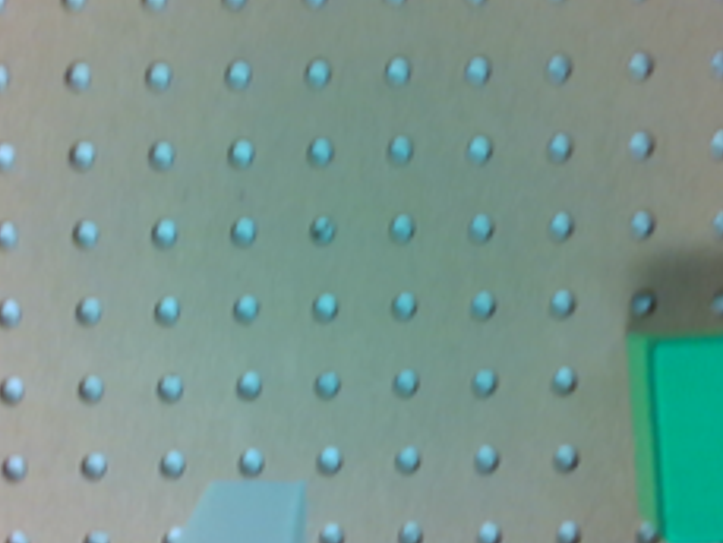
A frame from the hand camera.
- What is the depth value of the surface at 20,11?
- About 0.304 m.
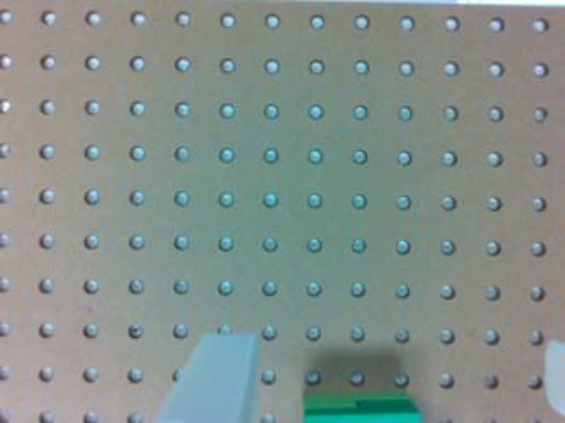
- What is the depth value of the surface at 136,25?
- About 0.306 m.
